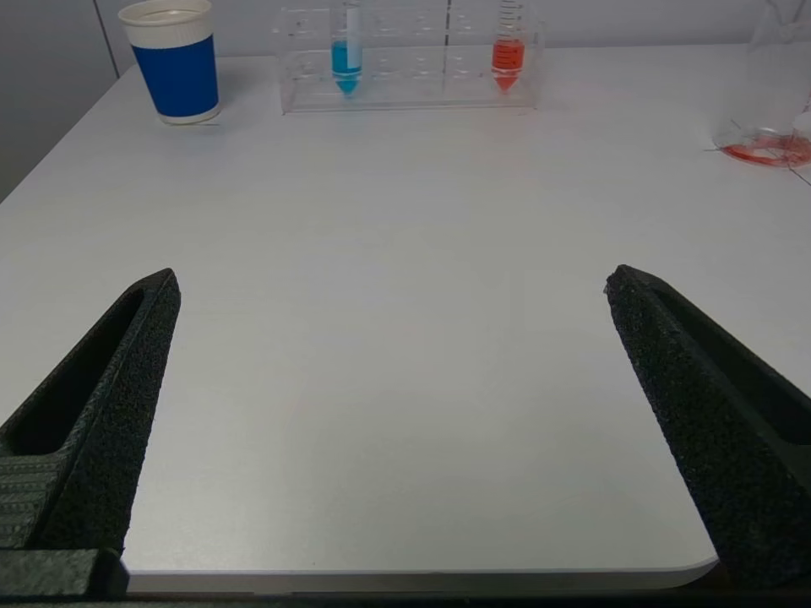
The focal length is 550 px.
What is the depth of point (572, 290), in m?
0.317
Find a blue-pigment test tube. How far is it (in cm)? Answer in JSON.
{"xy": [345, 57], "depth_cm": 50.4}
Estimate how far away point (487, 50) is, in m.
0.519
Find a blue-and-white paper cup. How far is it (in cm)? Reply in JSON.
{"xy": [191, 95], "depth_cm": 48.4}
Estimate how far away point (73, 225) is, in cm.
38.3
